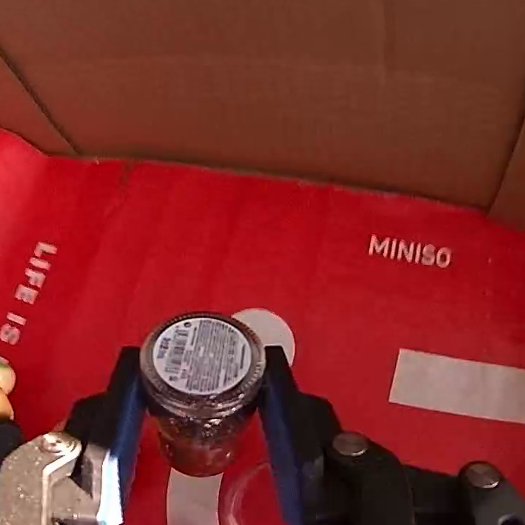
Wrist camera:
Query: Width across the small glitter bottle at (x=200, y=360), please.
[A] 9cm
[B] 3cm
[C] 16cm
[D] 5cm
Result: B
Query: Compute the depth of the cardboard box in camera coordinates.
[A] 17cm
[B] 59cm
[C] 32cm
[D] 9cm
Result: D
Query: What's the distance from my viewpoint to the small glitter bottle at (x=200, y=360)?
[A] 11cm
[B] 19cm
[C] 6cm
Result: A
